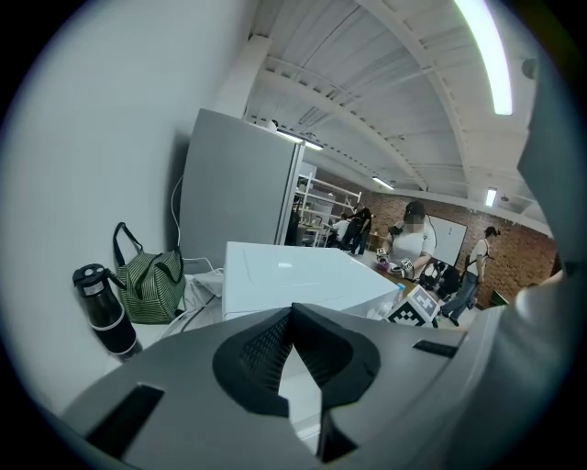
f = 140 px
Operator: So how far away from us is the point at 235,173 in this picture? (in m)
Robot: 0.600 m
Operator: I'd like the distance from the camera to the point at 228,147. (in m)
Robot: 0.555 m
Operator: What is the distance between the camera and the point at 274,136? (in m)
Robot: 0.649 m
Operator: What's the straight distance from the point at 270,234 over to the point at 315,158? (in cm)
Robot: 357.0 cm
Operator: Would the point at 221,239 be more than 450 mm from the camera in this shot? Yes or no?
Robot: yes
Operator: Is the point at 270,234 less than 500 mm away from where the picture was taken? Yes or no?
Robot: no
